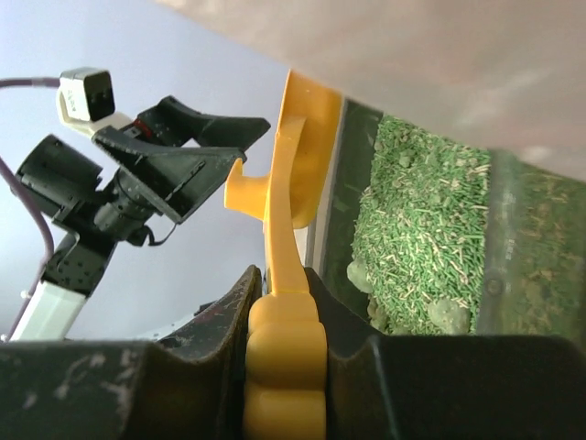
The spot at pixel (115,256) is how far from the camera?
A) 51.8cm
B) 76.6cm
B)
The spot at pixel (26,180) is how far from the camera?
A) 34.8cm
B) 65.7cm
A)
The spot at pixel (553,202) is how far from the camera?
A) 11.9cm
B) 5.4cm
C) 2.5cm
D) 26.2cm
A)
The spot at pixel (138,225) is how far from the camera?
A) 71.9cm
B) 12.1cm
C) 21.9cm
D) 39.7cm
D)
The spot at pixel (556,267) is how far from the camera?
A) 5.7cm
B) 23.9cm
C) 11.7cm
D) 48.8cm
C)
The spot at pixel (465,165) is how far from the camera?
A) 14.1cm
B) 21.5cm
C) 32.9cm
B)
